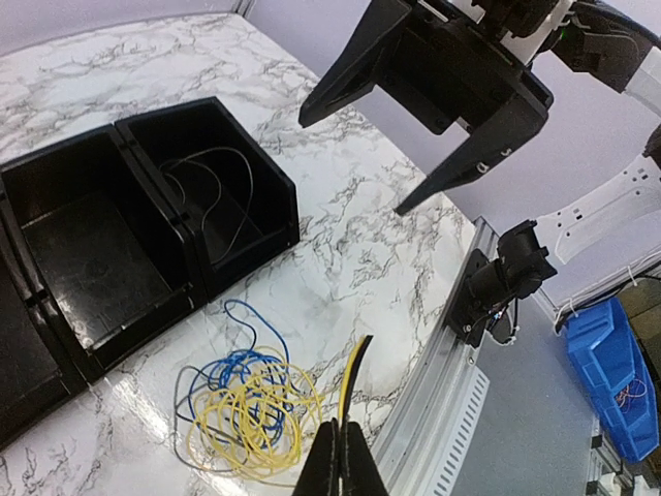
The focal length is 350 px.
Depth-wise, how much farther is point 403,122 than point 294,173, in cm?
18.8 cm

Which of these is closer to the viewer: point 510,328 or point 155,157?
point 155,157

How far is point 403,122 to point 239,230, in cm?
43.3 cm

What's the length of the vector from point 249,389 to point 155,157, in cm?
25.4 cm

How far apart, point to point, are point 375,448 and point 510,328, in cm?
35.1 cm

